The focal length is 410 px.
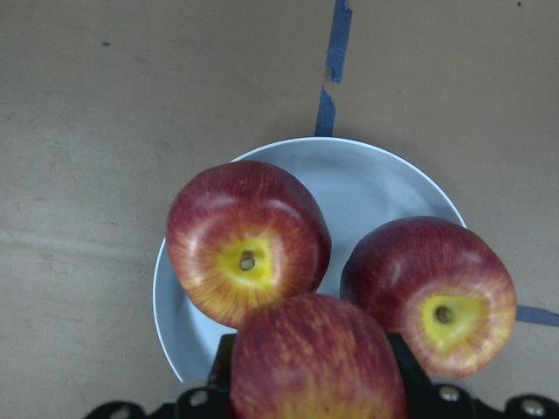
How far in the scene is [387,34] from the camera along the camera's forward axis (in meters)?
0.221

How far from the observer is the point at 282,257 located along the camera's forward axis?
0.172 metres

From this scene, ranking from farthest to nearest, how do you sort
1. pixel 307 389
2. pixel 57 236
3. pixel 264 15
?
pixel 57 236 → pixel 264 15 → pixel 307 389

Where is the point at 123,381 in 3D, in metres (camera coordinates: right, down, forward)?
(-0.099, 0.108, 0.255)

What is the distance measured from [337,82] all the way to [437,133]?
63 millimetres

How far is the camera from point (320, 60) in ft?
0.735

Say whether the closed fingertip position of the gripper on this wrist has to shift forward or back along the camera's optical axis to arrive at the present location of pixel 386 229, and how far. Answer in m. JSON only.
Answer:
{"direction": "forward", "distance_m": 0.037}

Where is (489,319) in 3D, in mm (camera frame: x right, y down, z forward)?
(90, 47, 175)

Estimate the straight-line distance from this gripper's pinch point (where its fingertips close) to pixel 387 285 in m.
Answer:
0.045

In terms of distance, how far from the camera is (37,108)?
9.05 inches

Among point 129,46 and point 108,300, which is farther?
point 108,300

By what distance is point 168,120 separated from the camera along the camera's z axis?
230mm

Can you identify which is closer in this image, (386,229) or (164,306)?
(386,229)

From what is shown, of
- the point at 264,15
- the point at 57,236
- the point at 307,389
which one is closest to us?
the point at 307,389

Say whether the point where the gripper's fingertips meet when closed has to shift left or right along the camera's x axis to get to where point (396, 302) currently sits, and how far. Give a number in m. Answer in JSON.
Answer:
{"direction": "right", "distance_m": 0.037}

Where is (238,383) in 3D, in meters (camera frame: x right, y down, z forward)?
(-0.012, 0.049, 0.114)

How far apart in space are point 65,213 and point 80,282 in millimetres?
43

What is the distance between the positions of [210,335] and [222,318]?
7.3 cm

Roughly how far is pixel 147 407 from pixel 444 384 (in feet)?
0.689

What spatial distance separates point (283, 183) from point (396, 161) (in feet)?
0.229

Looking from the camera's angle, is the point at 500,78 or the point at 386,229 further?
the point at 500,78

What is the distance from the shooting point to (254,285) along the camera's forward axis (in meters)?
0.173

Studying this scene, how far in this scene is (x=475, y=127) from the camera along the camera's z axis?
229 millimetres

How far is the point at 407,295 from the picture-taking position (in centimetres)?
17.3

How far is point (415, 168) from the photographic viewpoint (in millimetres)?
212

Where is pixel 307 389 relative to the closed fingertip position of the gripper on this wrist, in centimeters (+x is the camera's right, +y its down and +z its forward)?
(-0.5, -0.9, -5.2)

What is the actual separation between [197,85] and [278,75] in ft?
0.148
